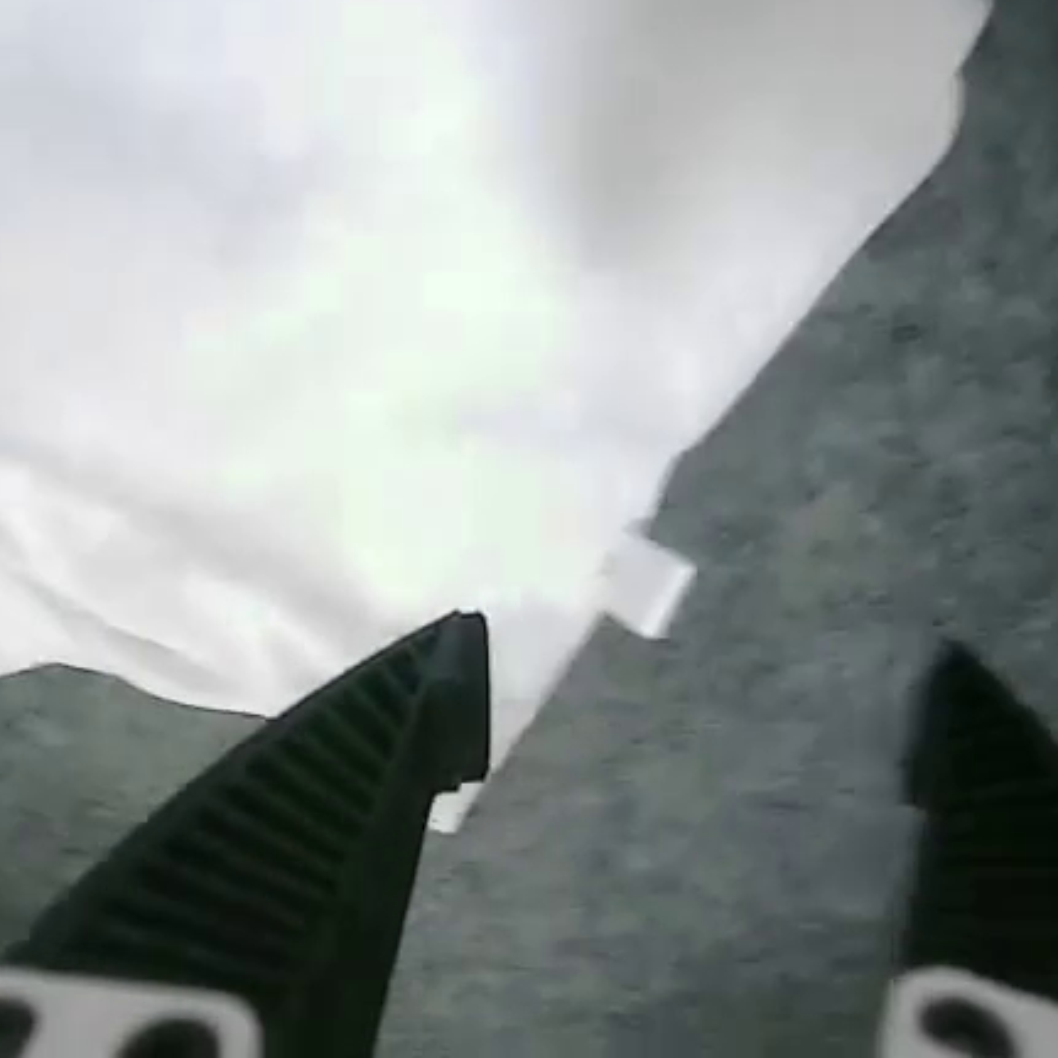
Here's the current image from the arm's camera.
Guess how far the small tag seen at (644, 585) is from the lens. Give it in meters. 0.213 meters
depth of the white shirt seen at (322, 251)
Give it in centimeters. 18.6 centimeters
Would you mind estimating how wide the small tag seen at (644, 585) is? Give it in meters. 0.015 meters
